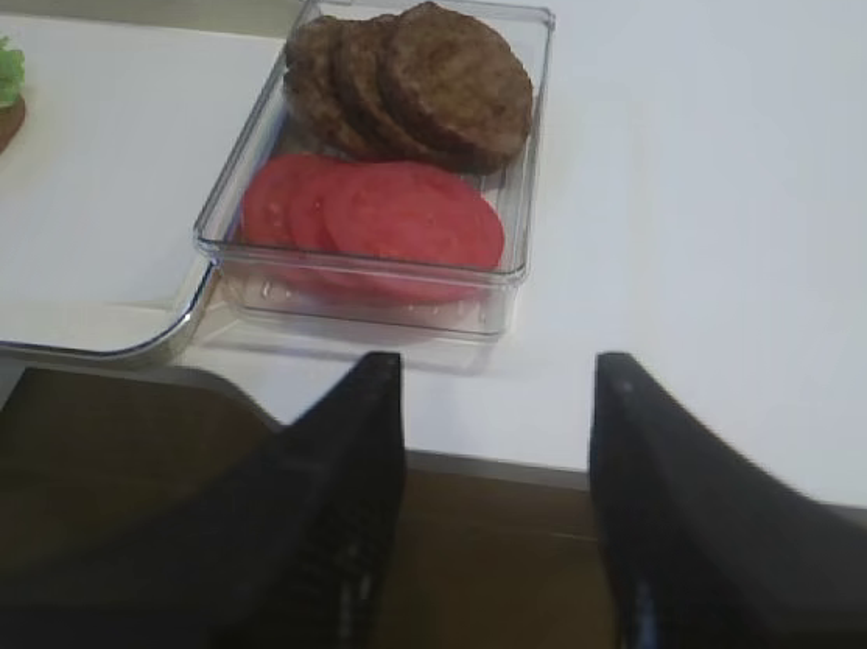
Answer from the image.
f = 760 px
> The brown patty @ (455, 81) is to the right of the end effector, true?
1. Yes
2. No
2. No
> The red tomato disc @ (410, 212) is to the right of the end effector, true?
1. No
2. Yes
1. No
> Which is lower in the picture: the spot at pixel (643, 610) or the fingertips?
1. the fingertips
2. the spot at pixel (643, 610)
2. the spot at pixel (643, 610)
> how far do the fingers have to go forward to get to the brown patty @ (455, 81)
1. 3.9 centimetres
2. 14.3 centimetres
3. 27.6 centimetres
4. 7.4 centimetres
3. 27.6 centimetres
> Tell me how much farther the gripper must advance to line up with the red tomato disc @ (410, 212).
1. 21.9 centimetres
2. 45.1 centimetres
1. 21.9 centimetres
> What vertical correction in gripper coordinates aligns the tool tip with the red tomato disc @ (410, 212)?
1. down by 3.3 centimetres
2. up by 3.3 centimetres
1. down by 3.3 centimetres
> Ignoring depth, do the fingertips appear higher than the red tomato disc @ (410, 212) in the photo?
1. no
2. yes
1. no
